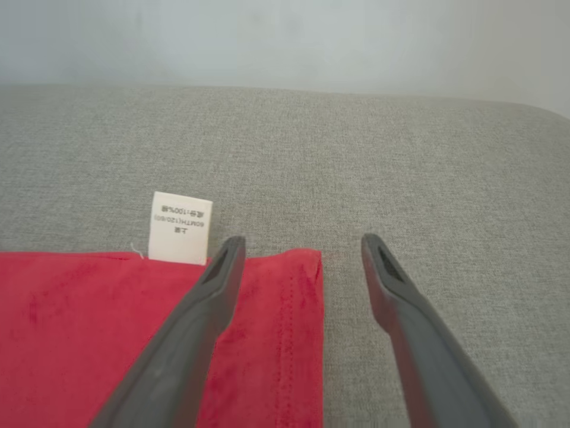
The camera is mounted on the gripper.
Input: Which is more close to camera, the hem near (301, 310) or point (523, 60)?
Output: the hem near (301, 310)
